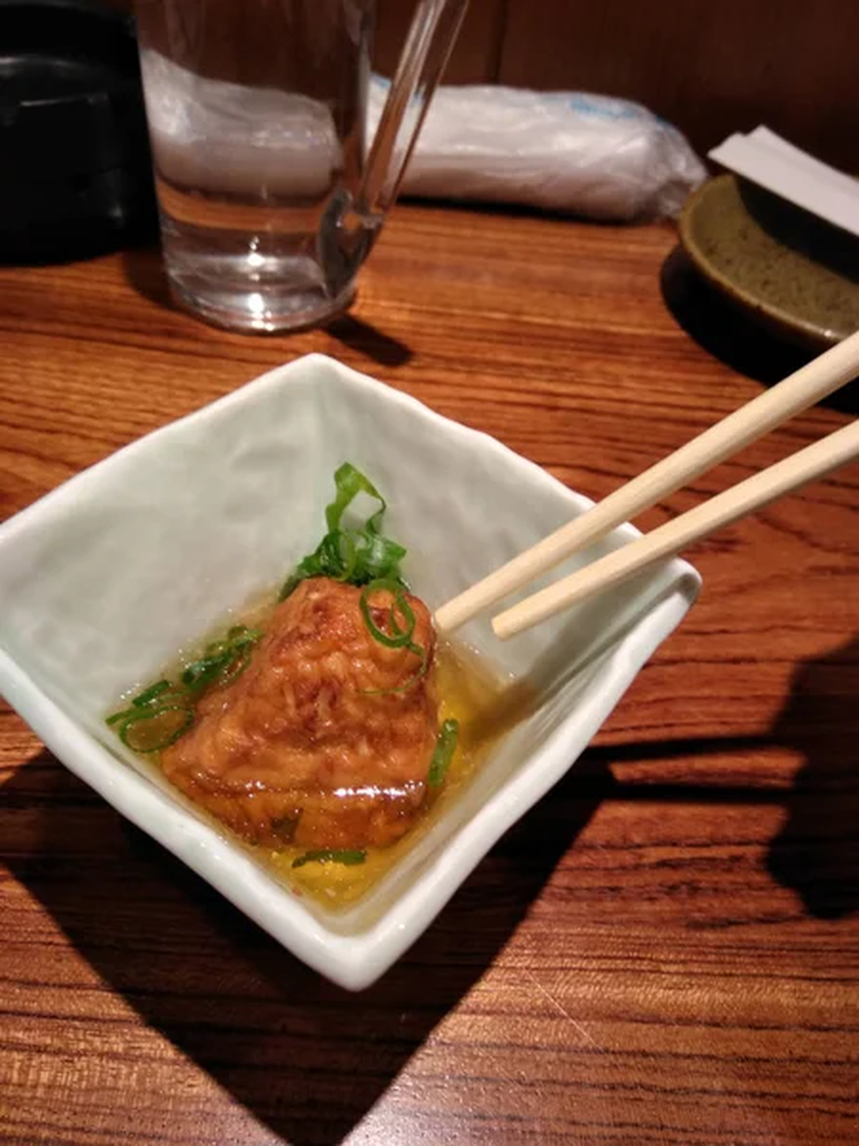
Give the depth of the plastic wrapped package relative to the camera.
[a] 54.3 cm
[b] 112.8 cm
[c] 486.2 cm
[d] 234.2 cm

a

